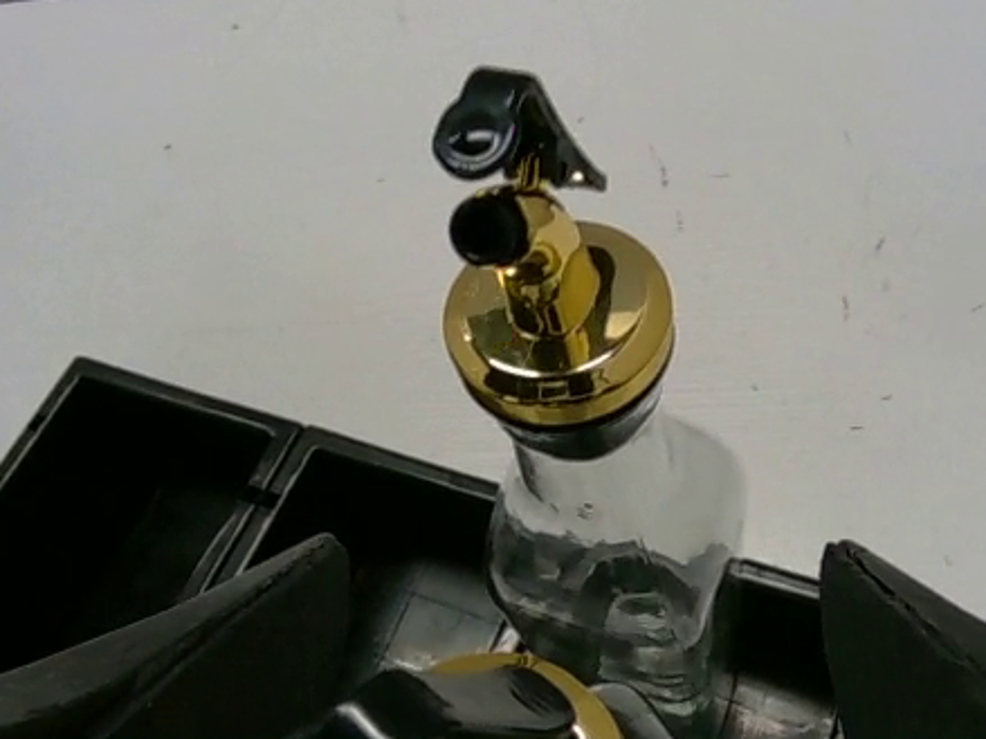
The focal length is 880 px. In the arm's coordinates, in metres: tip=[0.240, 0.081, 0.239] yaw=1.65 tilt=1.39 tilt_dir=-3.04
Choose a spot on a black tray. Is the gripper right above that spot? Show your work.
Black tray: at (142, 488)
Going straight down, the gripper lands at: (617, 638)
Offset right in the picture ~ -0.257 m
Offset up in the picture ~ 0.133 m
Picture right, in the arm's axes = (cos(yaw), sin(yaw)) = (cos(1.65), sin(1.65)) = (-0.079, 0.997)
Picture up, in the arm's axes = (-sin(yaw), cos(yaw)) = (-0.997, -0.079)
Move = offset right * picture right + offset up * picture up = -0.257 * (-0.079, 0.997) + 0.133 * (-0.997, -0.079) = (-0.112, -0.267) m
Goal = tip + move = (0.240, 0.081) + (-0.112, -0.267) = (0.128, -0.186) m
Length of the move = sqrt((-0.112)**2 + (-0.267)**2) = 0.290 m
Lined up (within 0.02 m)? 0.290 >= 0.02, so no
